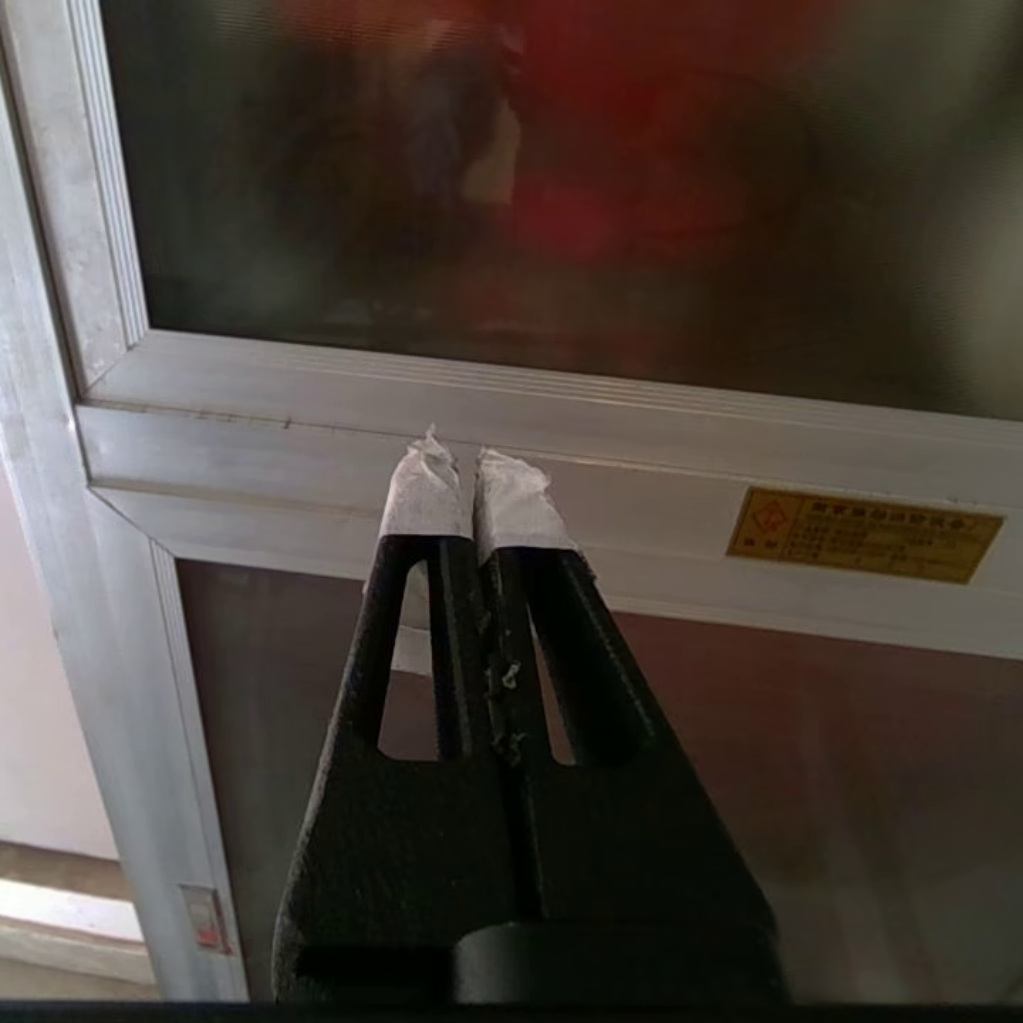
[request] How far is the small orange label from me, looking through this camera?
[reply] That's 34.8 cm.
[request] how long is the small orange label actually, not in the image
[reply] Approximately 9.2 cm.
